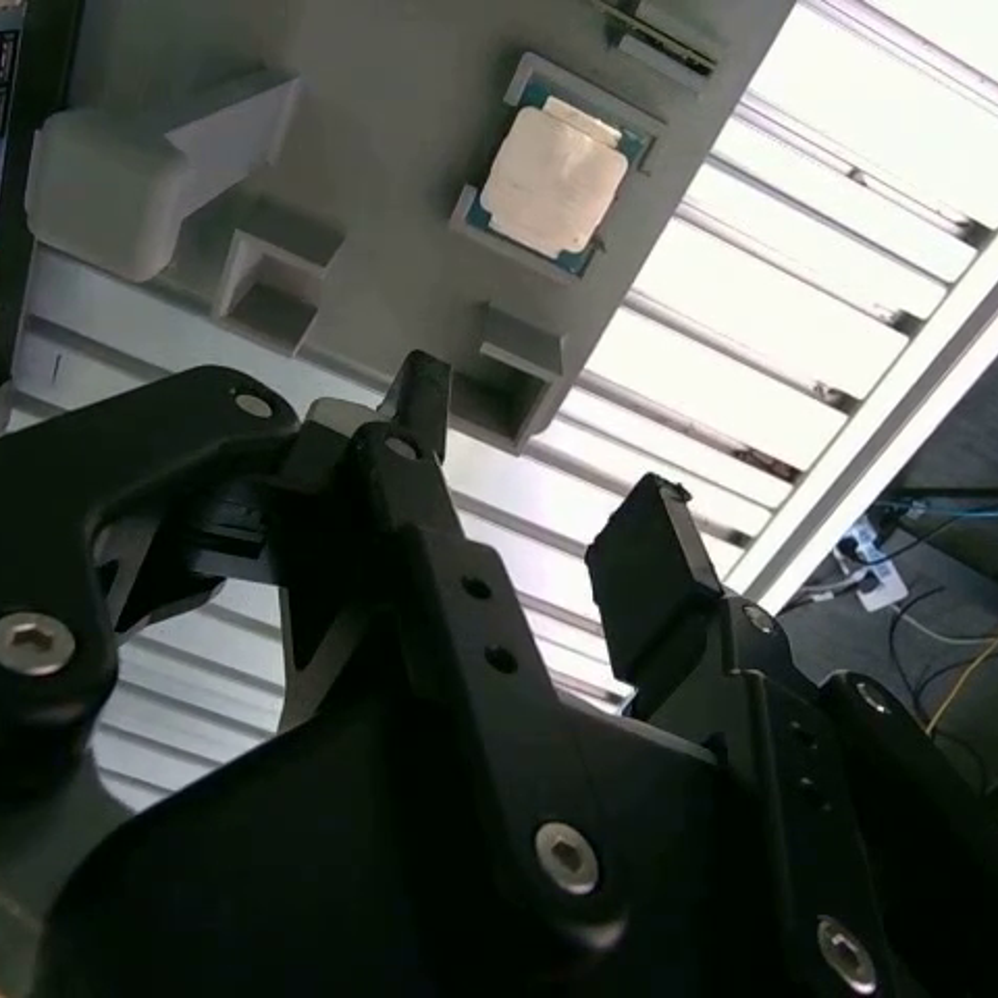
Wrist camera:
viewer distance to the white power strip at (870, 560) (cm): 131.5
